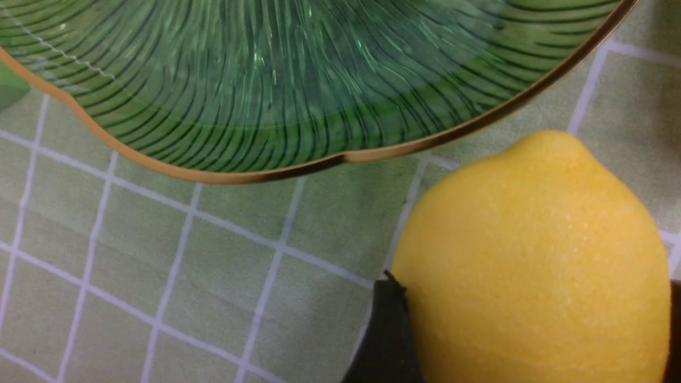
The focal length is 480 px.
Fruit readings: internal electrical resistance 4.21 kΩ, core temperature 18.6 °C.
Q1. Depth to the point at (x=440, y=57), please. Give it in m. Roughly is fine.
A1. Around 0.15 meters.

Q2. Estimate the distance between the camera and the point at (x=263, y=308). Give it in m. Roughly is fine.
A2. Somewhere near 0.18 meters.

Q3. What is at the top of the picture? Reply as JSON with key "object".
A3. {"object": "green dish with a gold rim"}

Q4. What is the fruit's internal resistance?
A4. The fruit's internal electrical resistance is 4.21 kΩ.

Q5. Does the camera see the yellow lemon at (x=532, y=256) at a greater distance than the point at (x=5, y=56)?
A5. No

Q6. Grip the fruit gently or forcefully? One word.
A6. Gently

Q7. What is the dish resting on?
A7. a checked cloth

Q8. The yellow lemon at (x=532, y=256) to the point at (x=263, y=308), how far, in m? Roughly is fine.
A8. I get 0.11 meters.

